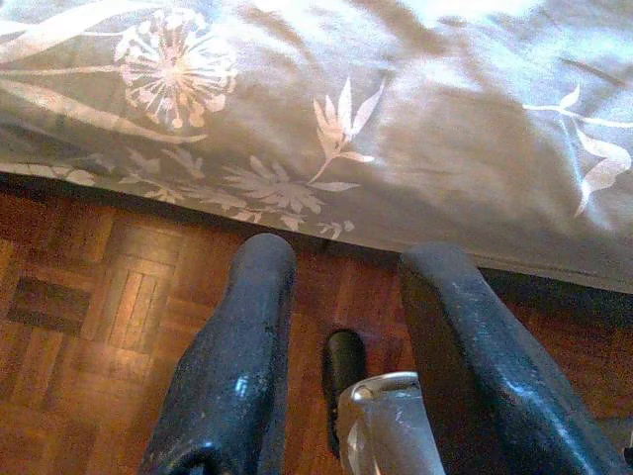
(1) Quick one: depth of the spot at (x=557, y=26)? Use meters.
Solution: 0.269 m.
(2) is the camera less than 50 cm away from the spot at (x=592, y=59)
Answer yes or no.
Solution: Yes.
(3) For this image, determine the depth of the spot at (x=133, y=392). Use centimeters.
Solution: 69.1 cm.
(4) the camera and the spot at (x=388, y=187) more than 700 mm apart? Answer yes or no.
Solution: No.
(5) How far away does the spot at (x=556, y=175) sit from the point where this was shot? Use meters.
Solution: 0.275 m.
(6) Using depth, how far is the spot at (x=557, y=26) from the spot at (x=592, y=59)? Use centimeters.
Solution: 3.3 cm.
